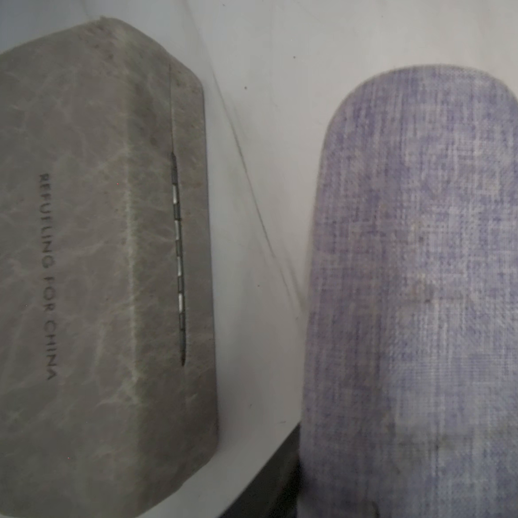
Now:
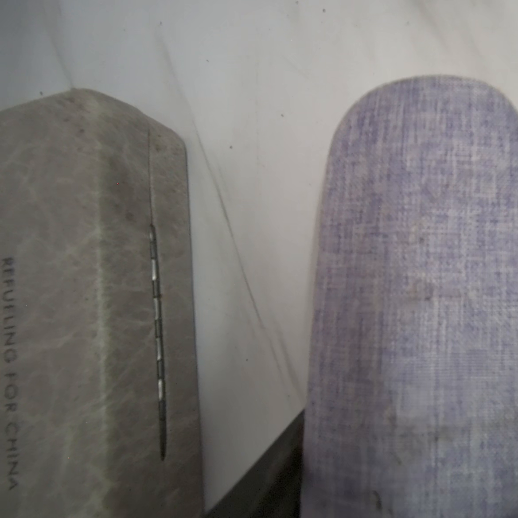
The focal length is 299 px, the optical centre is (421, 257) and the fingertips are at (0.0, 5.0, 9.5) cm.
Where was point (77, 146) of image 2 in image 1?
[106, 70]
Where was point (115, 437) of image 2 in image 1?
[142, 334]
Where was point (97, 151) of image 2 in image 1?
[124, 75]
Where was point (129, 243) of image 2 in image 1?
[153, 165]
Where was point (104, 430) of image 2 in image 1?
[133, 327]
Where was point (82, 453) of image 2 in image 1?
[114, 346]
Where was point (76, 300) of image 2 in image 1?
[107, 211]
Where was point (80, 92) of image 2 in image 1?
[109, 21]
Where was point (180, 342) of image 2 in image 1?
[197, 265]
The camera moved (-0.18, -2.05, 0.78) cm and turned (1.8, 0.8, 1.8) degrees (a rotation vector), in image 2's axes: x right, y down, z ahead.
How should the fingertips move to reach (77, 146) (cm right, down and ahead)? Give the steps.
In image 1: (106, 70)
Lens distortion: small, but non-square pixels can throw off triangulation
Estimated depth ≈ 9.5 cm
Right of the camera ≈ -11.0 cm
Down from the camera ≈ -3.3 cm
Offset = (right, down, depth) - fingertips = (-11.0, -3.3, 9.5) - (0.0, 5.0, 9.5) = (-11.0, -8.3, 0.0) cm
Between the fingers? no
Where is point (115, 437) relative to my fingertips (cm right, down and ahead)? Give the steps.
In image 1: (142, 334)
Lens distortion: small
Corrected for the turn = (142, 334) rotated by (-1.8, -0.8, -1.8) degrees = (134, 354)
Shift in y = 354 - 437 = -83 px
Pixels from centre = 354 - 257 = 97 px
Depth = (focal length * move down - pixels from centre * move ahead) / shift = (299 * (-2.05) - 97 * 0.78) / (-83) = (-612.95 - 75.66) / (-83) = -688.61 / (-83) = 8.3 cm
Right of the camera ≈ -8.5 cm
Down from the camera ≈ 4.7 cm
Offset = (right, down, depth) - fingertips = (-8.5, 4.7, 8.3) - (0.0, 5.0, 9.5) = (-8.5, -0.3, -1.2) cm
Between the fingers? no
